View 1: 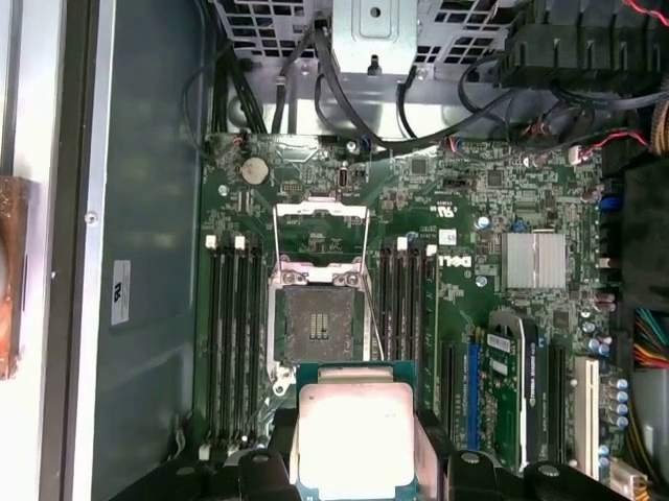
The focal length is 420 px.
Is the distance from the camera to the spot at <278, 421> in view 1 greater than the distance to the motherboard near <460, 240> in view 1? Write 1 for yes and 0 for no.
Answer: 0
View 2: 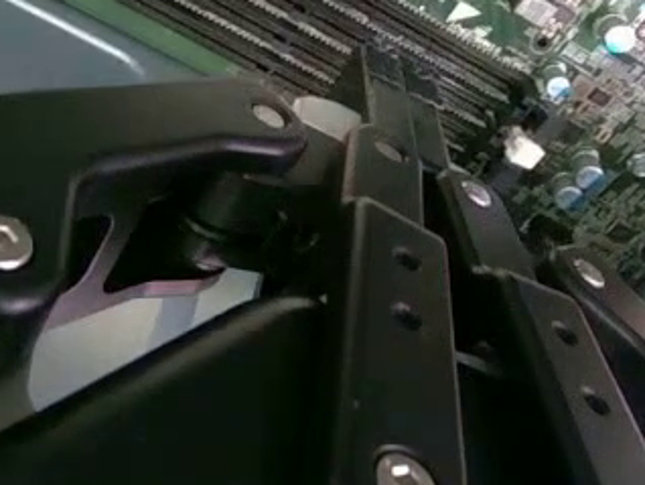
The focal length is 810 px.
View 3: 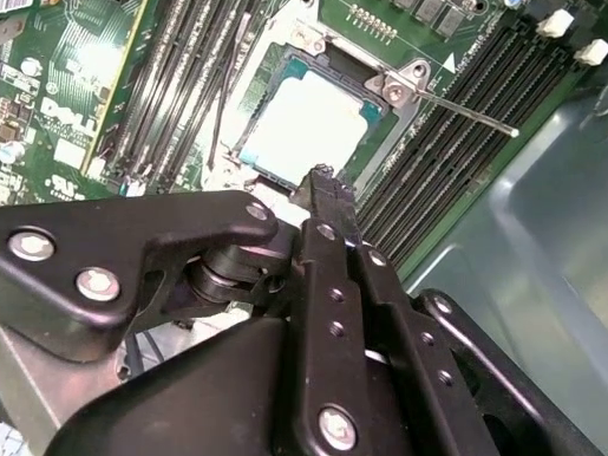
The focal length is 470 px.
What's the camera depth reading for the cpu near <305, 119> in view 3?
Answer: 20.6 cm.
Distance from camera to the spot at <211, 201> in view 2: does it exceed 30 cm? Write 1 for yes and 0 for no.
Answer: 0
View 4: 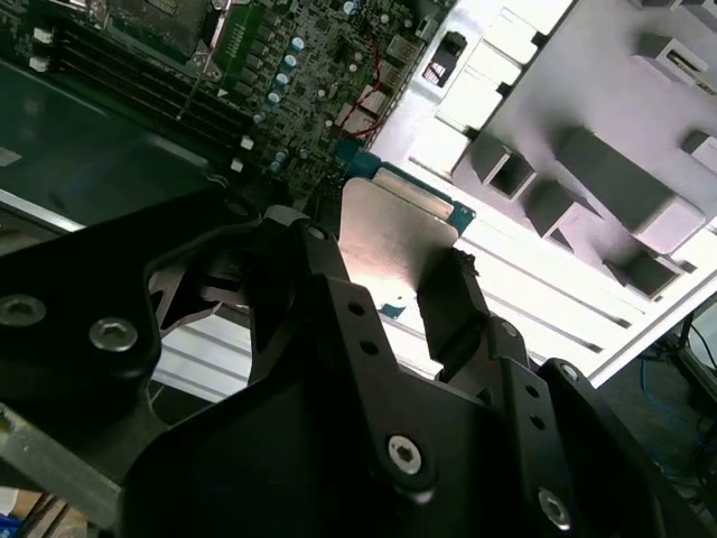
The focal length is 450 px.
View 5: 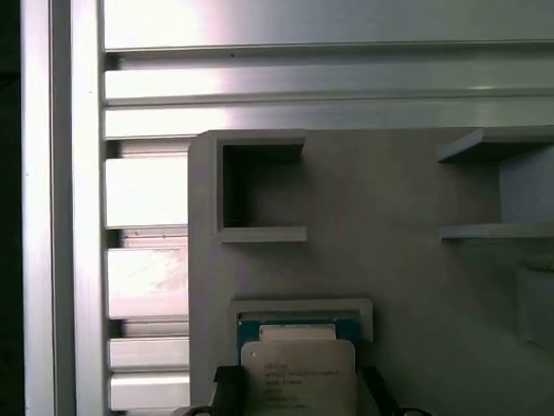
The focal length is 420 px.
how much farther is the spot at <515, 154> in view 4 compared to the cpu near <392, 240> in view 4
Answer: Depth difference is 20.0 cm.
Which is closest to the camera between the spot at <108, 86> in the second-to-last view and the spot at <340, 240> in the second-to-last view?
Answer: The spot at <340, 240> in the second-to-last view.
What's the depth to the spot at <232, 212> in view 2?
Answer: 10.7 cm or so.
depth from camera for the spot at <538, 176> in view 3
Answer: Close to 21.2 cm.
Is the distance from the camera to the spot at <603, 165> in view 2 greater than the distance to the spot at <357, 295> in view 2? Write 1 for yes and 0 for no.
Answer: 1
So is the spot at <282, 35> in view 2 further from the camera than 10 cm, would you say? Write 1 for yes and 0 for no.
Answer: 1
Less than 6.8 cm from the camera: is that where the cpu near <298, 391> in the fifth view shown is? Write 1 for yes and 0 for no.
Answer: 0
